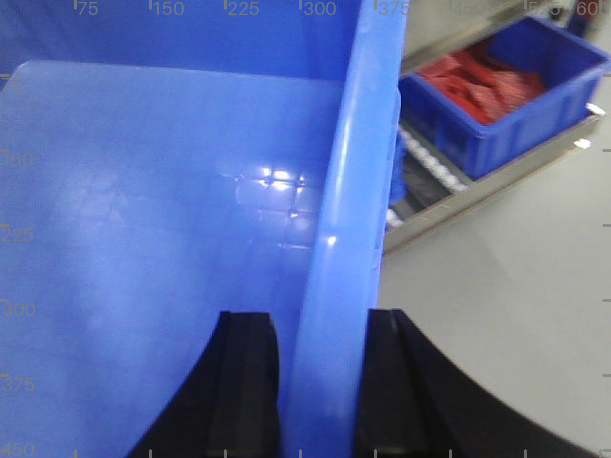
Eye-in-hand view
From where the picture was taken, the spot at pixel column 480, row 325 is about one thousand five millimetres away.
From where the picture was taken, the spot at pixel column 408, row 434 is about seventy-eight millimetres away.
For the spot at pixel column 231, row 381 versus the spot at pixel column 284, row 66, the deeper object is the spot at pixel column 284, row 66.
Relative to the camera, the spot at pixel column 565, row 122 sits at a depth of one thousand sixty-nine millimetres.
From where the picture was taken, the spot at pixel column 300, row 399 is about one hundred four millimetres away.
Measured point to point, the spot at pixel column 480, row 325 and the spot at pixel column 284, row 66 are eight hundred forty millimetres apart.
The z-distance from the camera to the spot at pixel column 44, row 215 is three hundred twenty-three millimetres.
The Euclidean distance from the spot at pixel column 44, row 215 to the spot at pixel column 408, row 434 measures three hundred fourteen millimetres.
